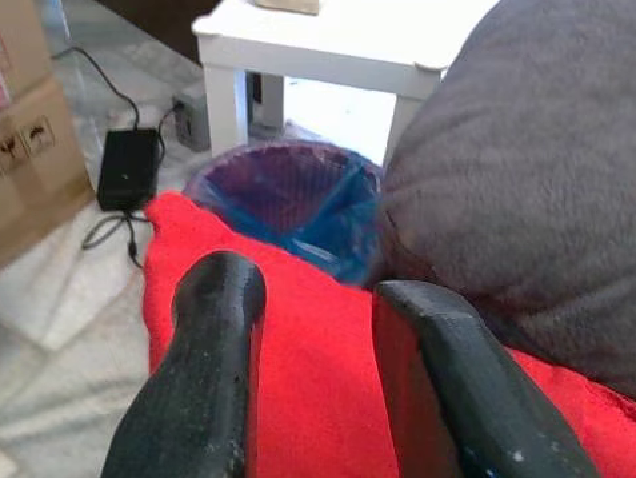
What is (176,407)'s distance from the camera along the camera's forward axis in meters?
0.059

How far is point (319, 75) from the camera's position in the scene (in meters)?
0.720

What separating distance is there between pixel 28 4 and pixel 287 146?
16.19 inches

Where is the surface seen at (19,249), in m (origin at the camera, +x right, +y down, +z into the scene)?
(-0.479, 0.016, 0.834)

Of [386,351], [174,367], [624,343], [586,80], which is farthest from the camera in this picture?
[586,80]

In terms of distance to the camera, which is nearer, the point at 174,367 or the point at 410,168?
the point at 174,367

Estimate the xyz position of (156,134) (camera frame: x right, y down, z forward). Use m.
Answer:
(-0.307, -0.199, 1.021)

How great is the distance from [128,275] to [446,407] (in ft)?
2.754

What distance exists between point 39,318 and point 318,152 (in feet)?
1.571

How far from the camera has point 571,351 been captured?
20.8cm

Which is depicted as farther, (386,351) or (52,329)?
(52,329)

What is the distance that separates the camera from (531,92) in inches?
9.50

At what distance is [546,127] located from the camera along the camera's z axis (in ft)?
0.741

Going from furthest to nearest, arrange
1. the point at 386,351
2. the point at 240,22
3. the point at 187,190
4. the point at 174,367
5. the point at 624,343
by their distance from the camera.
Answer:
the point at 240,22
the point at 187,190
the point at 624,343
the point at 386,351
the point at 174,367

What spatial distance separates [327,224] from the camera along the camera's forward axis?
2.161ft

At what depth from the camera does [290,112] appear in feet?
3.775

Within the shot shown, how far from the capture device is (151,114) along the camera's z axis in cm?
113.3

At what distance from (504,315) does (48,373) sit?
26.99 inches

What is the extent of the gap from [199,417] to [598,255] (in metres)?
0.182

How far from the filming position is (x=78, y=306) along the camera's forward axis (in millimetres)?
793

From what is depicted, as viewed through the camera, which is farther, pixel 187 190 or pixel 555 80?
pixel 187 190

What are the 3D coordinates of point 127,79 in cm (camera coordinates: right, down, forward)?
(-43.4, -36.3, 121.8)

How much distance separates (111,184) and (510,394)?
0.937 metres
